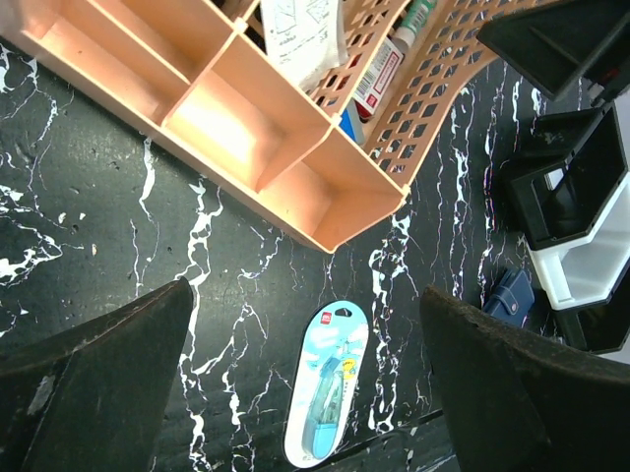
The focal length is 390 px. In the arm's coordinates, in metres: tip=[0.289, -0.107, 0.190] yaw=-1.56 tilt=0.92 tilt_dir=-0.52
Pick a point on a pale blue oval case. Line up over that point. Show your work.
Pale blue oval case: at (338, 331)
Going straight down, the gripper lands at: (178, 241)
Offset right in the image ≈ 0.153 m
Offset up in the image ≈ -0.101 m
Image right, in the arm's axes = (cos(yaw), sin(yaw)) = (cos(-1.56), sin(-1.56)) = (0.011, -1.000)
Image up, in the arm's axes = (-sin(yaw), cos(yaw)) = (1.000, 0.011)
Move = offset right · image right + offset up · image up = 0.153 · (0.011, -1.000) + (-0.101) · (1.000, 0.011) = (-0.099, -0.154) m
Target = tip + move = (0.289, -0.107) + (-0.099, -0.154) = (0.190, -0.261) m
Distance to move = √((-0.099)² + (-0.154)²) = 0.183 m
Lined up to begin with (within 0.02 m)? 0.183 ≥ 0.02, so no
